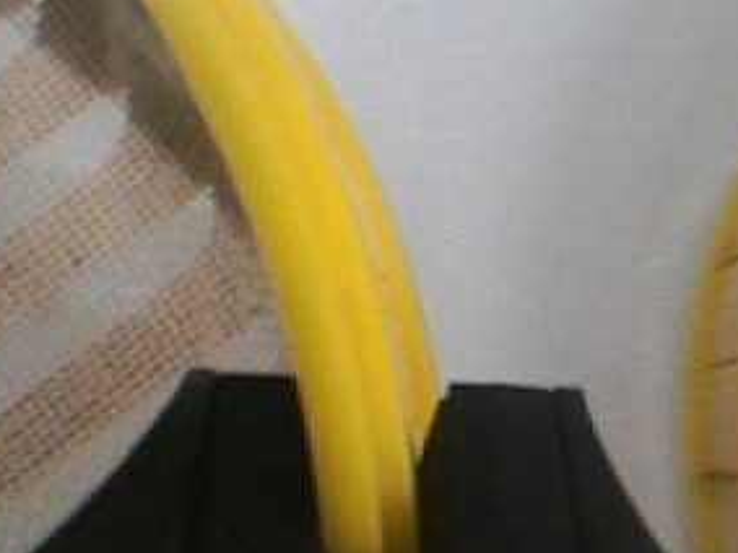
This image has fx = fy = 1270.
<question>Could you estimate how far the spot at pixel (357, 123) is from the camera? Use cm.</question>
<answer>That's 25.3 centimetres.</answer>
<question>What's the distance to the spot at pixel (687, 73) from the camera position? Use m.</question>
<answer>0.246 metres from the camera.</answer>
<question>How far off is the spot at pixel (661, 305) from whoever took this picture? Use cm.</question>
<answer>The camera is 24.2 centimetres from the spot at pixel (661, 305).</answer>
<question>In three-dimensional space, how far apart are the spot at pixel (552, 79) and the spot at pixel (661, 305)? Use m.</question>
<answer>I'd say 0.049 metres.</answer>
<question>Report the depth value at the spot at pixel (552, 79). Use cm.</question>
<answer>24.9 centimetres from the camera.</answer>
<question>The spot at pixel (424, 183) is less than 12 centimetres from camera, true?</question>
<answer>No.</answer>
